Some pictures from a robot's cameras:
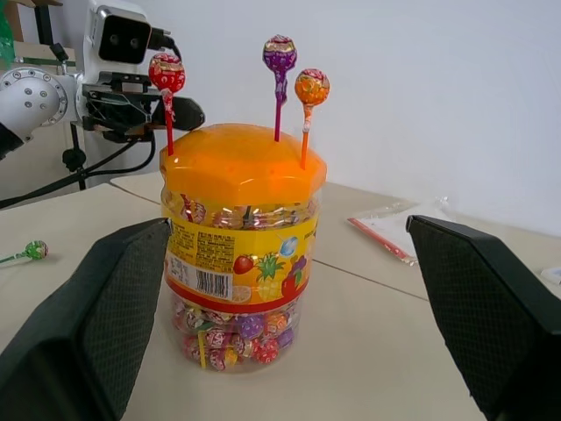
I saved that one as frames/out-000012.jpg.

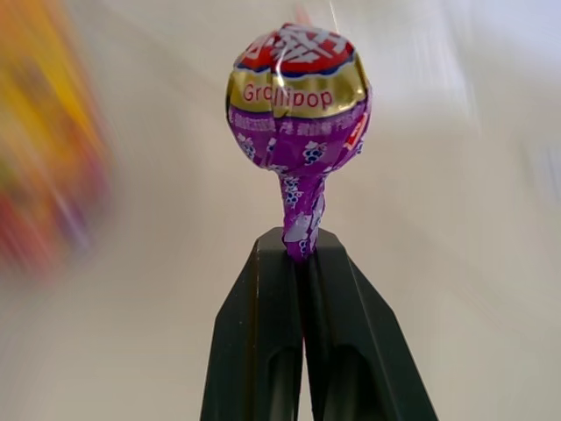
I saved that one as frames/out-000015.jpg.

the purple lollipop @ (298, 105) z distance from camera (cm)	6
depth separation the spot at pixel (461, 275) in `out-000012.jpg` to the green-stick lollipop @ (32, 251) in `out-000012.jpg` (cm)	32
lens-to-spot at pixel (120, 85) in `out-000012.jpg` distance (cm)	30
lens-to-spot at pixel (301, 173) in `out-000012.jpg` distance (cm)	23
